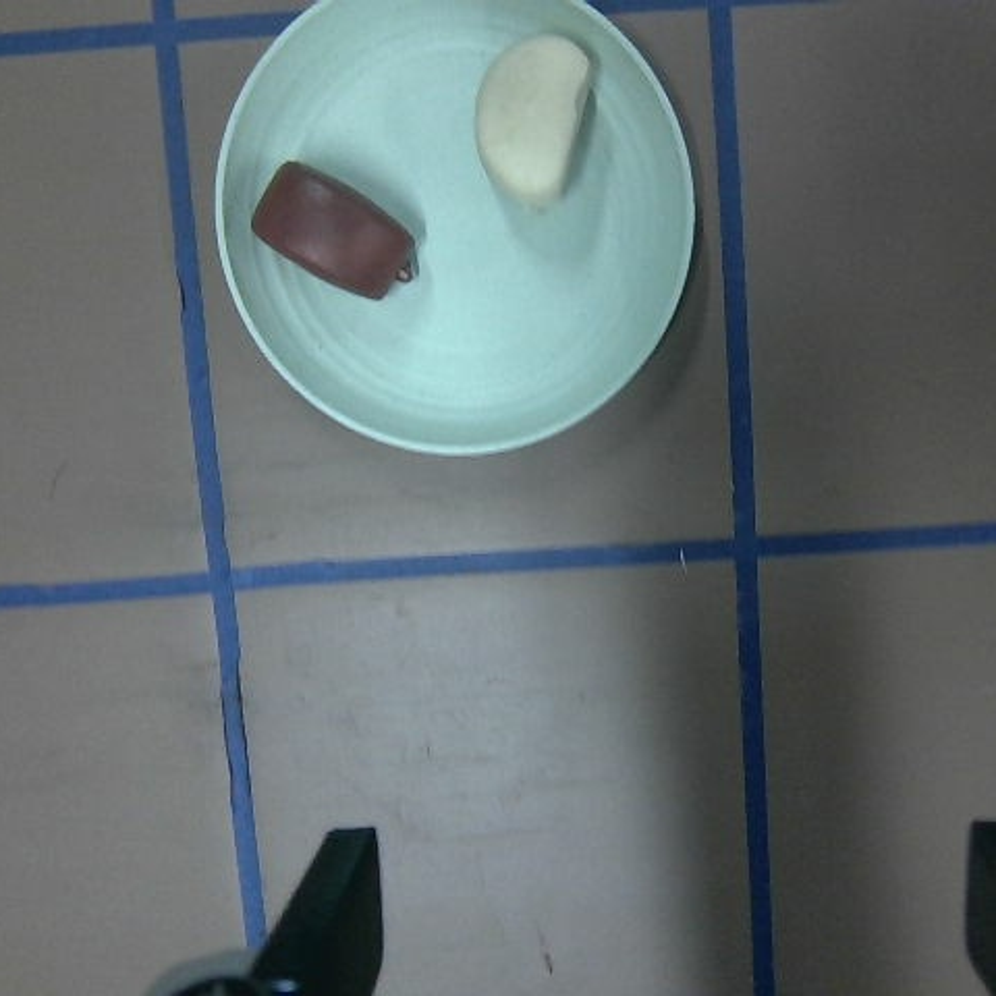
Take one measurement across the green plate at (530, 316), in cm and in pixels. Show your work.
Physical size: about 19.9 cm
Edges: (218, 227), (692, 227)
Size in pixels = 692 - 218 = 474 px
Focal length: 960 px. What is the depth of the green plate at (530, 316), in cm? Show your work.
Distance = focal length * physical size / size in pixels = 960 * 19.9 / 474 = 40.3 cm
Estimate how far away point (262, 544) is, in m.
0.440
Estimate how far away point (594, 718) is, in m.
0.449
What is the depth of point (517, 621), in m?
0.444
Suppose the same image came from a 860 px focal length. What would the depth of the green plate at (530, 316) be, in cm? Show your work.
Distance = focal length * physical size / size in pixels = 860 * 19.9 / 474 = 36.1 cm
